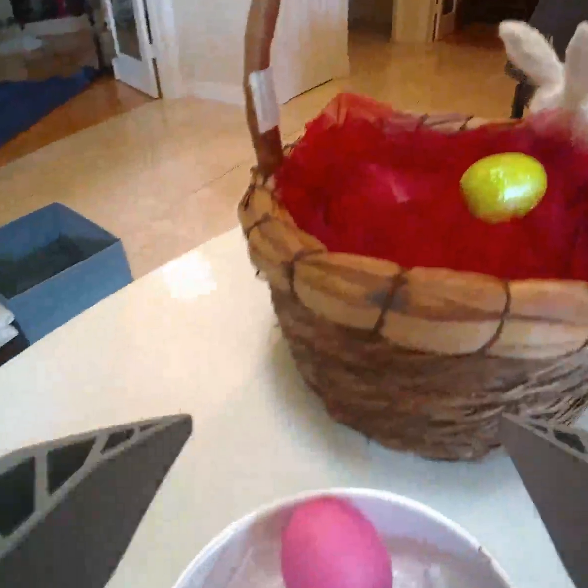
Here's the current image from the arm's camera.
Operator: how wide the shiny yellow egg at x=505, y=187 is?
A) 38.4 centimetres B) 4.3 centimetres C) 8.9 centimetres D) 18.4 centimetres
Robot: B)
Operator: which one is more distant the blue box at x=48, y=259 or the pink egg at x=334, y=562
A) the pink egg B) the blue box
Robot: B)
